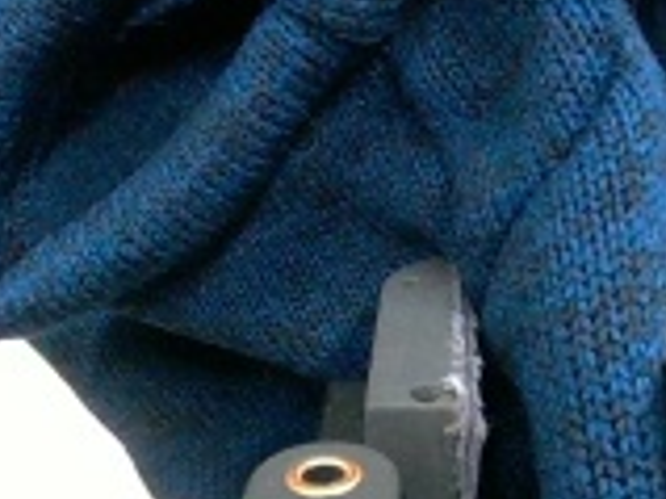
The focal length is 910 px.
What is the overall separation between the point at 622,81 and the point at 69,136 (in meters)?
0.07

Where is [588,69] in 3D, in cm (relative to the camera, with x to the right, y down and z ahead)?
(2.5, -1.7, 8.6)

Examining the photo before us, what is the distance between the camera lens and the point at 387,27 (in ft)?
0.31

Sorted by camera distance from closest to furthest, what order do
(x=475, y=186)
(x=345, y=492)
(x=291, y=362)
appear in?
(x=345, y=492), (x=475, y=186), (x=291, y=362)

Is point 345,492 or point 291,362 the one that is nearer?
point 345,492

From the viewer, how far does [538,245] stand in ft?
0.28

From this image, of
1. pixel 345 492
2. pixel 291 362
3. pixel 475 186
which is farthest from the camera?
pixel 291 362

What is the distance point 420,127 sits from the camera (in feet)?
0.33

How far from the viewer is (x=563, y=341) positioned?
83 millimetres

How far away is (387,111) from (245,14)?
23 millimetres

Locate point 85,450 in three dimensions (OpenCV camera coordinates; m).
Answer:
(-0.102, 0.085, 0.395)

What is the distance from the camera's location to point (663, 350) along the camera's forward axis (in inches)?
3.21

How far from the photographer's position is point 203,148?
101 millimetres

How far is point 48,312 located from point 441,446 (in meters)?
0.06

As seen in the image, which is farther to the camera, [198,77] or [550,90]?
[198,77]

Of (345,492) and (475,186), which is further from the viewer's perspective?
(475,186)

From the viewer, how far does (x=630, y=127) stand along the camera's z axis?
86 millimetres

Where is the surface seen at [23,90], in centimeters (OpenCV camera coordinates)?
(-3.4, -1.8, 10.6)

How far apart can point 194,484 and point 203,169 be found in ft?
0.21

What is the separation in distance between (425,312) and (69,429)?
34.2 cm

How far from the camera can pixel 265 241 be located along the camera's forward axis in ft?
0.36

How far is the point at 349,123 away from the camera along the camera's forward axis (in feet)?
0.34
